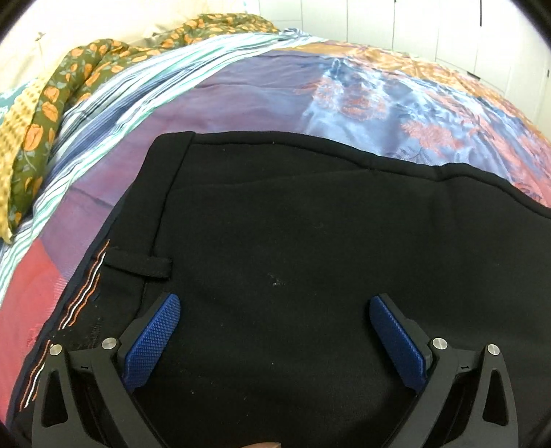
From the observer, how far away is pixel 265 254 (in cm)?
10.2

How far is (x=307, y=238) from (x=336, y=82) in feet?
0.845

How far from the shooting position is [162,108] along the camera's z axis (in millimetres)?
230

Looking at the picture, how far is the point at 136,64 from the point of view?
30.6 centimetres

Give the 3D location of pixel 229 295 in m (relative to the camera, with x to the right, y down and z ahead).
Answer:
(-0.020, 0.031, 0.092)

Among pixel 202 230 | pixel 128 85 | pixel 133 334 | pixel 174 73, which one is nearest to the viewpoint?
pixel 133 334

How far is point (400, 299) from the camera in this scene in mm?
87

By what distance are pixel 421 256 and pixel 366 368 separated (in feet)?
0.204

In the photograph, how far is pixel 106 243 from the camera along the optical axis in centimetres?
10.8

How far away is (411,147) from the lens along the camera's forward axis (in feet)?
0.489

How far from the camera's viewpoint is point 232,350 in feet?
0.259

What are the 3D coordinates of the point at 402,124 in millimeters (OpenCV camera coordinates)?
(121, -96, 173)

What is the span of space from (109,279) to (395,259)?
15.0 centimetres

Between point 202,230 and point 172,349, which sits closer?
point 172,349

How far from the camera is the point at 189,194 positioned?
126 millimetres

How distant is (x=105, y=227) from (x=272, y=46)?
732 millimetres

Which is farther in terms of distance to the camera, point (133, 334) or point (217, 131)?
point (217, 131)

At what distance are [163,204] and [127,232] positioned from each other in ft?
0.092

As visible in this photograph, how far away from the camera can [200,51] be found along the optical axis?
37.8 centimetres

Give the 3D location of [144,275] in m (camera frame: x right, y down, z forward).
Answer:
(-0.066, 0.025, 0.096)

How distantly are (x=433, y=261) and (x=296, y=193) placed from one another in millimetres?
84

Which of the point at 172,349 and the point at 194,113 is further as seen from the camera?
the point at 194,113

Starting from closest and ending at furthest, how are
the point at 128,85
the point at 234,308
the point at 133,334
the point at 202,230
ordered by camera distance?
1. the point at 133,334
2. the point at 234,308
3. the point at 202,230
4. the point at 128,85
